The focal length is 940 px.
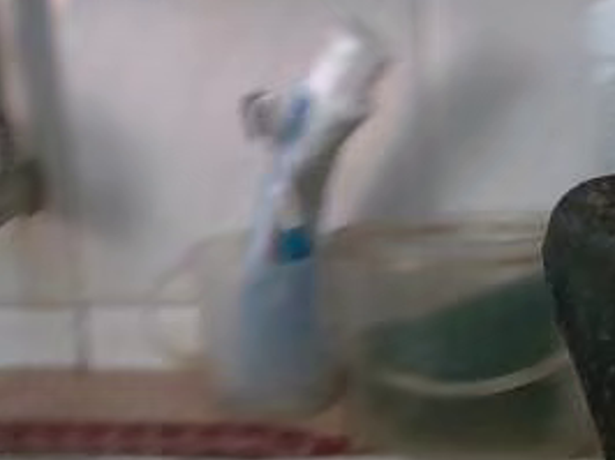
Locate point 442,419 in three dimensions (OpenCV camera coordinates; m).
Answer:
(0.053, 0.075, 0.392)

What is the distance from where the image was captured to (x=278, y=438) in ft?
1.474

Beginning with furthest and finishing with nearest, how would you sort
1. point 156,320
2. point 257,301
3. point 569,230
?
point 156,320 > point 257,301 > point 569,230

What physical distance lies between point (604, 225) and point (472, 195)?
0.401 meters

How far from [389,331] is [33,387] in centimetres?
22.2

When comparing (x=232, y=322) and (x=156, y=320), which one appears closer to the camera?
(x=232, y=322)

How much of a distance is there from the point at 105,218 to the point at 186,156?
0.059 metres

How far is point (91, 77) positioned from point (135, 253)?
3.94 inches

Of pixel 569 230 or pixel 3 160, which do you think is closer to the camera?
pixel 569 230

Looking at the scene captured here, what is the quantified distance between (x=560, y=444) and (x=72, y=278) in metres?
0.266

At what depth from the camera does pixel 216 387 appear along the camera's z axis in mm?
467

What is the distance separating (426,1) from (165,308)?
8.49 inches

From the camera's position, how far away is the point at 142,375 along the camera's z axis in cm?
51.3

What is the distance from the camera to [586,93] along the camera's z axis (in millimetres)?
475

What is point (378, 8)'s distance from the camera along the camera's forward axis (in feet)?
1.539

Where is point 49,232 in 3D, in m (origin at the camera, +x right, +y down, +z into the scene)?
(-0.145, 0.001, 0.509)

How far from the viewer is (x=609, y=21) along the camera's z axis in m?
0.410

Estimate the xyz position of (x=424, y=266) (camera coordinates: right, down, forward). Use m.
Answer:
(0.046, 0.014, 0.389)

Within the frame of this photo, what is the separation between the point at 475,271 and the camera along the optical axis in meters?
0.388

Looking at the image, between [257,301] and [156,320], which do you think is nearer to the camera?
[257,301]

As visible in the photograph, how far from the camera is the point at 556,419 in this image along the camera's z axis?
1.306ft

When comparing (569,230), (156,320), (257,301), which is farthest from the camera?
(156,320)

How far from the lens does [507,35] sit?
1.542 feet
